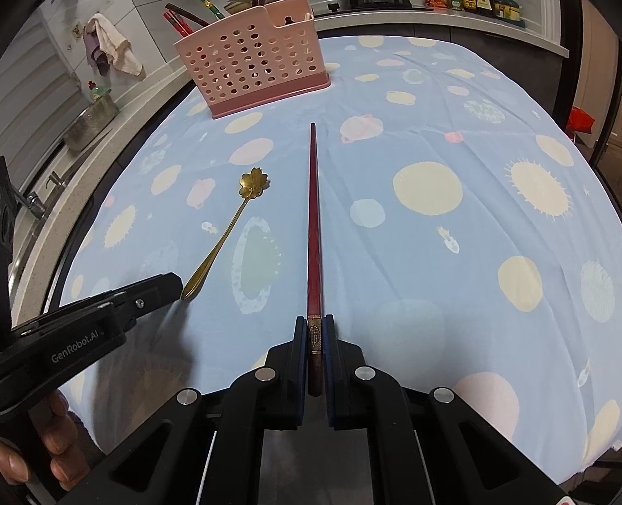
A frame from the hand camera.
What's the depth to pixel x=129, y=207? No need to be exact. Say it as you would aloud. ten inches
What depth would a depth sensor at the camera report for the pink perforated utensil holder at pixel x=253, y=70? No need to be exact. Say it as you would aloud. eleven inches
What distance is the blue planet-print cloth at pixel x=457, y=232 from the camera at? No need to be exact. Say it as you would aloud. five inches
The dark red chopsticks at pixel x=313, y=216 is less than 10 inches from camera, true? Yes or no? yes
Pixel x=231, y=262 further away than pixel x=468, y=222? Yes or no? yes
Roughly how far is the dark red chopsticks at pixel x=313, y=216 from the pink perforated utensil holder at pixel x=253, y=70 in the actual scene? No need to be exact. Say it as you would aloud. ten inches
